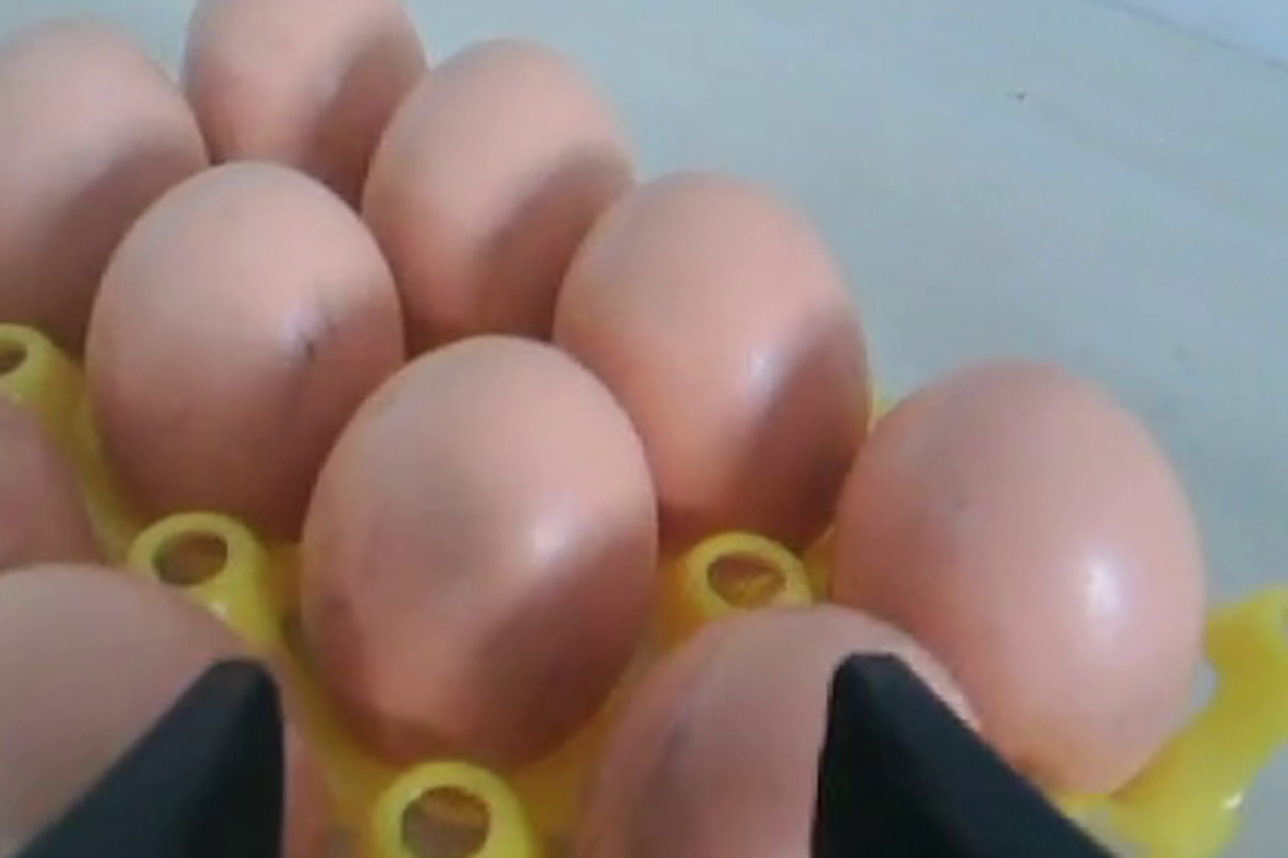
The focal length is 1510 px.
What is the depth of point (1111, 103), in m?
0.344
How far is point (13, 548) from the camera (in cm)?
17.4
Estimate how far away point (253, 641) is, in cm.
17.5
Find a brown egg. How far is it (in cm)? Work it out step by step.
Position in the image: (1015, 524)
Endpoints: (887, 415), (1189, 700)
Apparent span = √((1189 - 887)² + (700 - 415)²) = 415 px
Real span ≈ 4.6 cm
Distance from the camera = focal length · real span / apparent span = 1510 · 4.6 / 415 = 16.7 cm
